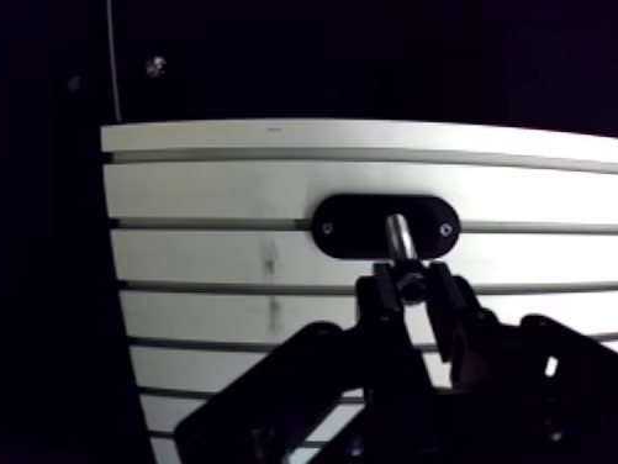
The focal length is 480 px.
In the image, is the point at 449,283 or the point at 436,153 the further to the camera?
the point at 436,153

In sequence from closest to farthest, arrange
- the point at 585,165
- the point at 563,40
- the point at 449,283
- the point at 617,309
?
1. the point at 449,283
2. the point at 563,40
3. the point at 585,165
4. the point at 617,309

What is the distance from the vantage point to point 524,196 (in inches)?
12.72

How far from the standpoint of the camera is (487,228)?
1.099 feet

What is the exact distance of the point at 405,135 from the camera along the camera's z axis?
315mm

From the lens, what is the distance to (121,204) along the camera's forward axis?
0.333 metres

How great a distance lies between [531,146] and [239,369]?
283 mm

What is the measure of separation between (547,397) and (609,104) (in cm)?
31.1

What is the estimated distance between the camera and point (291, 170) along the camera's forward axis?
1.063 ft

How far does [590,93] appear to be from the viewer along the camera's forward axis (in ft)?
0.990

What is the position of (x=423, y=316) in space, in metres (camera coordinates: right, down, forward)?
(0.087, 0.065, 0.351)

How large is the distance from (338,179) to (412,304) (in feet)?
0.552

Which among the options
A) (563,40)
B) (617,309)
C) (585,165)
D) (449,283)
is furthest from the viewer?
(617,309)

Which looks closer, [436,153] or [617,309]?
[436,153]

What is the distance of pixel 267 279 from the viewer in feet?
1.134

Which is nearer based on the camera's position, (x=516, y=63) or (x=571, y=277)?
(x=516, y=63)

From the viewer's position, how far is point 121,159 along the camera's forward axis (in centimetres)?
33.0

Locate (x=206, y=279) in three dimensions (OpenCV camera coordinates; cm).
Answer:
(-7.6, 3.5, 34.7)

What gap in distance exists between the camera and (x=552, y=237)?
33.1 centimetres

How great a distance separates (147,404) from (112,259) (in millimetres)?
136

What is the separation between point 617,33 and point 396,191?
223 mm

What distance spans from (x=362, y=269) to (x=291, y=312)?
62 mm

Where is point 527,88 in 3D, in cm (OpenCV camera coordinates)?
(15.6, -10.4, 30.4)
